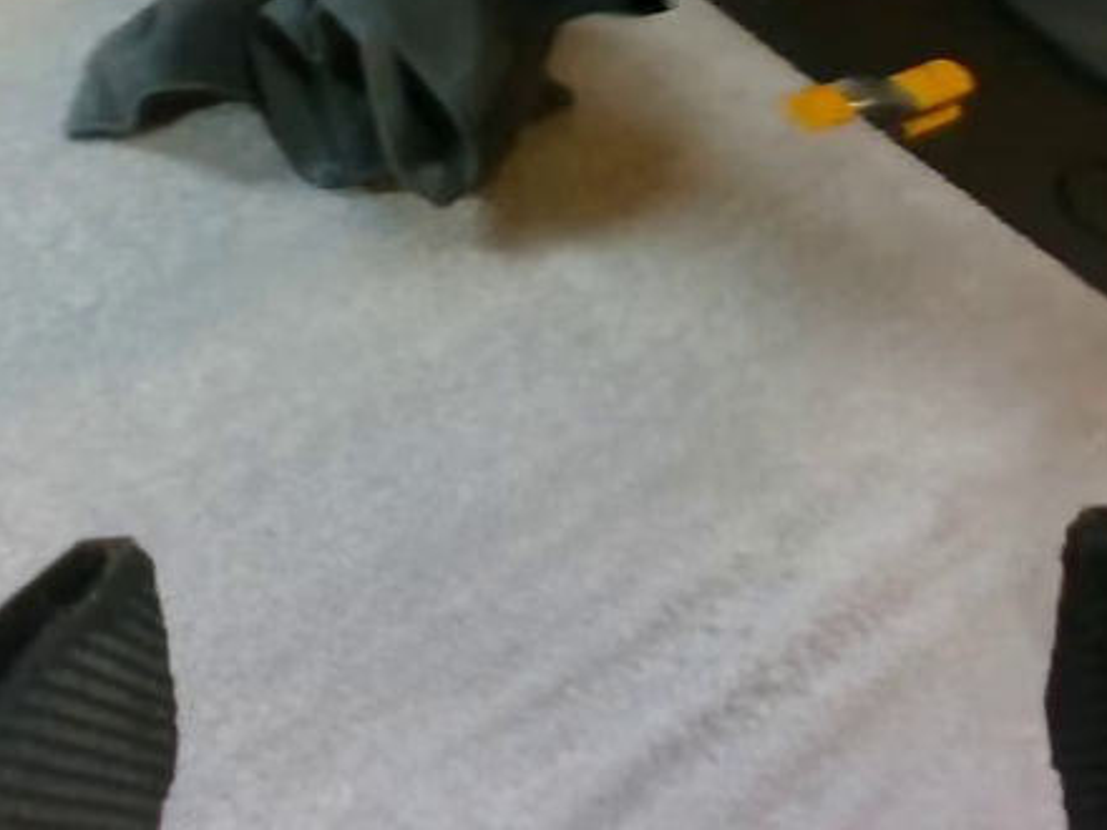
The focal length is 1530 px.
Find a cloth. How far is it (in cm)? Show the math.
Location: (335, 11)
Edges: (150, 7), (541, 61)
Size in the image = √((541 - 150)² + (61 - 7)²) = 395 px
True size ≈ 17.9 cm
Depth = focal length · true size / size in the image = 1530 · 17.9 / 395 = 69.3 cm
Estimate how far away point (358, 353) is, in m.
0.62
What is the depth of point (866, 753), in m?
0.54
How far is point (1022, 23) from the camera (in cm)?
141.4
